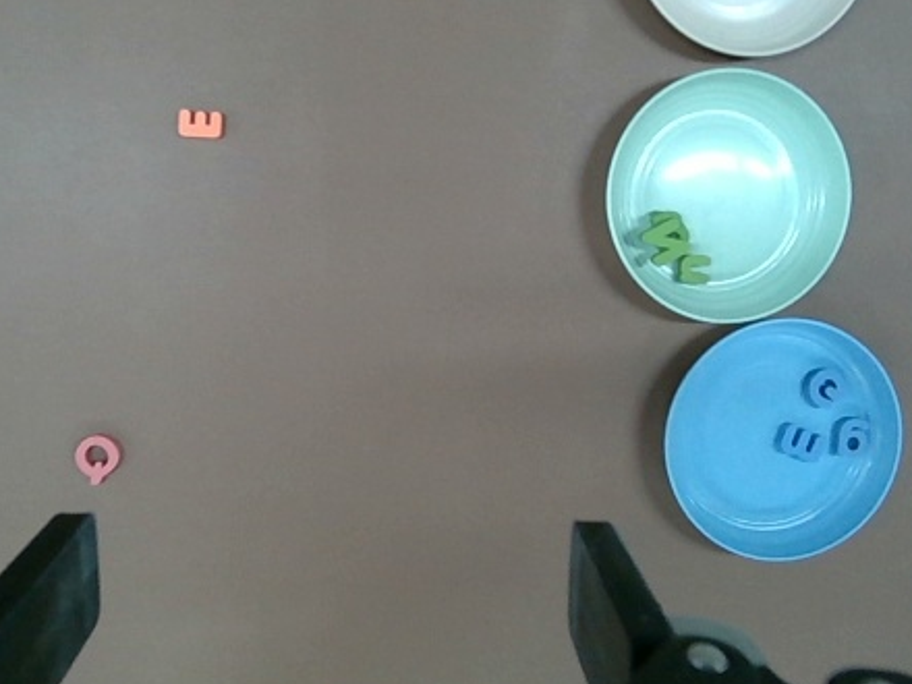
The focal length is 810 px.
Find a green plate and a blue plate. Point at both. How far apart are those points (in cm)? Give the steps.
Green plate: pixel (732, 152), depth: about 64.0 cm
Blue plate: pixel (782, 432), depth: about 65.3 cm
Offset in the image plane: about 23.2 cm
Depth offset = 65.3 - 64.0 = 1.3 cm
Total distance = sqrt(offset in the image plane^2 + depth offset^2) = sqrt(23.2^2 + 1.3^2) = 23.2 cm
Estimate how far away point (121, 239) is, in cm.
61.8
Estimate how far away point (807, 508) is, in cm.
65.9
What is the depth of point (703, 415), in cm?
64.7
